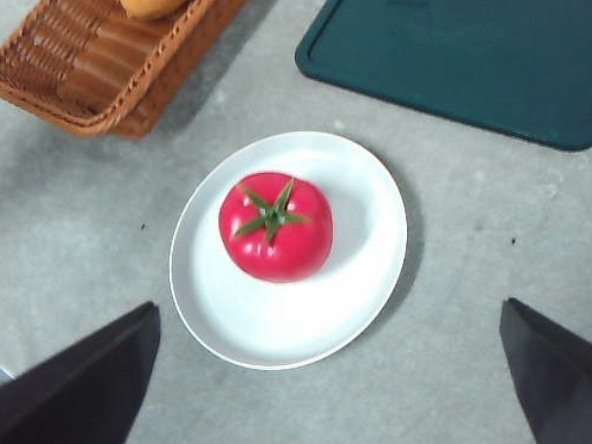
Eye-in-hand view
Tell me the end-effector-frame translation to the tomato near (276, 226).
Left: 1.4 in, down: 3.2 in, forward: 8.6 in
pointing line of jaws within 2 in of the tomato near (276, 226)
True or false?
False
